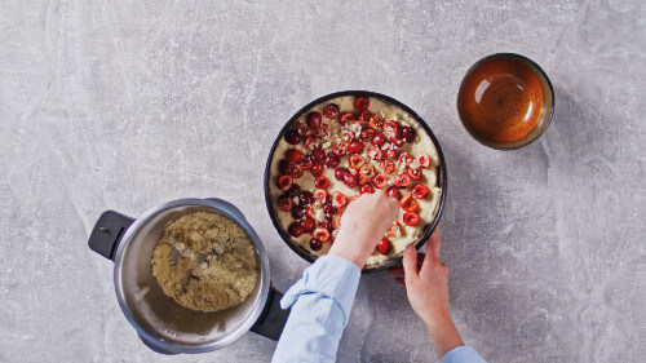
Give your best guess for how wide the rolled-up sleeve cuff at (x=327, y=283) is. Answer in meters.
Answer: 0.107
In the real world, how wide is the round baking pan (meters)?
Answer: 0.279
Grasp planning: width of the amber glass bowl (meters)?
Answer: 0.156
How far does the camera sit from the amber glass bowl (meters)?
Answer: 1.169
